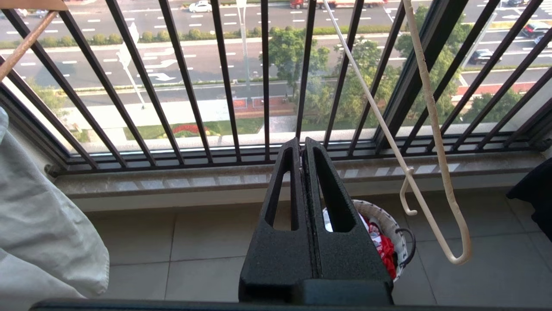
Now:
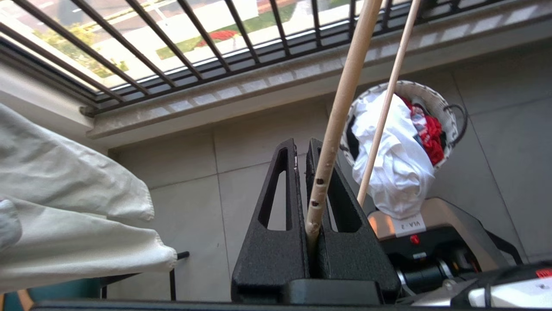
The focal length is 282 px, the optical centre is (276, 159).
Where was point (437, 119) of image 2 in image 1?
[390, 240]
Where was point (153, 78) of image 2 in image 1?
[137, 153]
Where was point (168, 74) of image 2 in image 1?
[153, 152]
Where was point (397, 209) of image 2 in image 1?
out of view
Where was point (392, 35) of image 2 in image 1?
[355, 161]
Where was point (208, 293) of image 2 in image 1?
out of view
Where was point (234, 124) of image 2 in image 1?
[200, 212]
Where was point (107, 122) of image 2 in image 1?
[69, 186]
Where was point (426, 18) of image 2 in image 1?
[382, 155]
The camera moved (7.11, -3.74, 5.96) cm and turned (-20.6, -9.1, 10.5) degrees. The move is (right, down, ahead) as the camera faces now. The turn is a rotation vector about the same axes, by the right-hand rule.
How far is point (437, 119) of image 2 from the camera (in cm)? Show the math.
Same point in image 1: (390, 240)
Lens distortion: small
Without the rotation = (390, 240) rotated by (20.6, 9.1, -10.5) degrees = (447, 112)
Shift in x = 447 − 437 = 10 px
Pixels from centre = 447 − 276 = 171 px
Depth = (focal length × move right − pixels from centre × move ahead) / shift = (282 × 7.11 − 171 × 5.96) / 10 = (2005.02 − 1019.16) / 10 = 985.86 / 10 = 98.6 cm
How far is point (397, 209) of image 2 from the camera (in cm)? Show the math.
Same point in image 1: out of view, so can't triangulate
Estimated depth ≈ 97.7 cm
